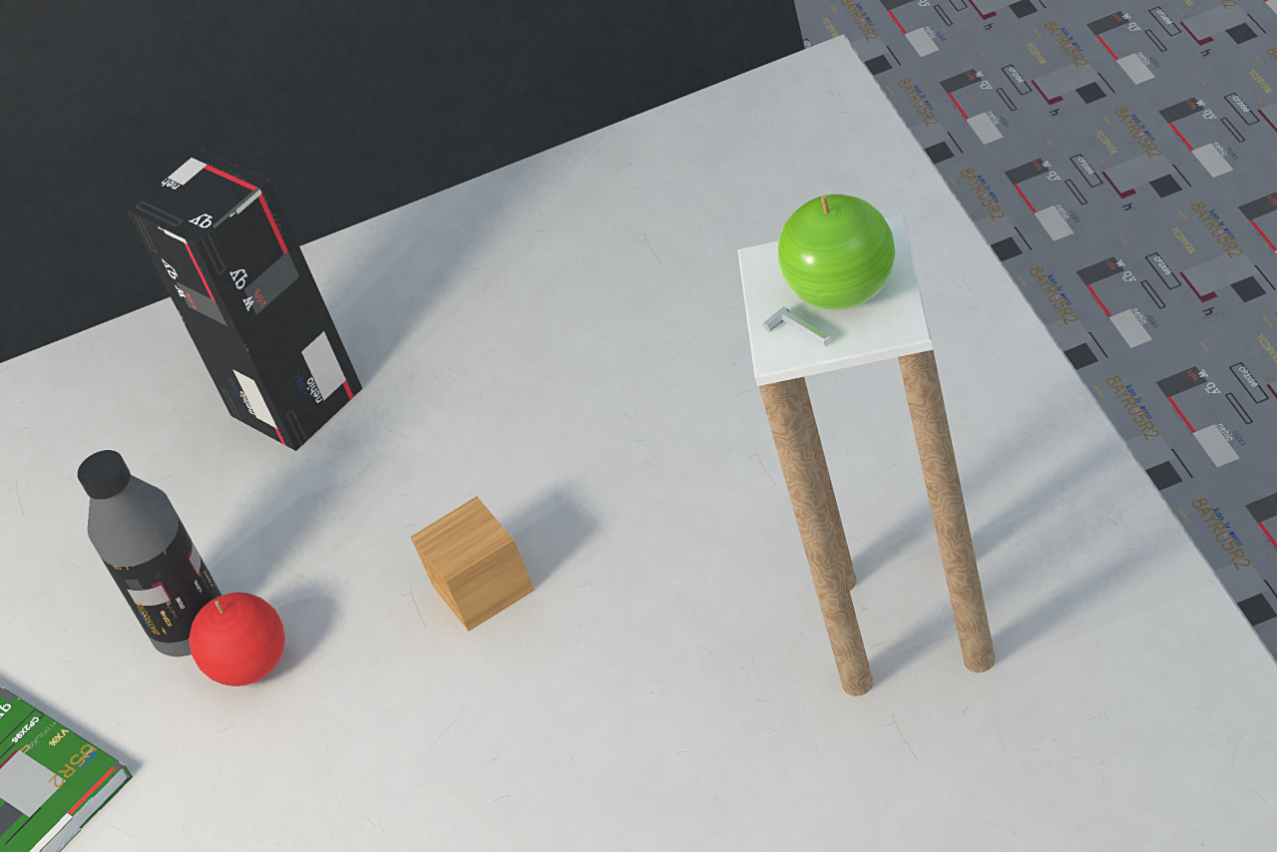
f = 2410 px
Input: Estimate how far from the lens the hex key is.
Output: 1.26 metres.
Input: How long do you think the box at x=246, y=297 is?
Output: 0.21 metres.
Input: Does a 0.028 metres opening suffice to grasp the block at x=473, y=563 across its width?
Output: No.
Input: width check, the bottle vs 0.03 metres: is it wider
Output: Yes.
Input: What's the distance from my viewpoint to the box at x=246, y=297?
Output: 1.61 metres.
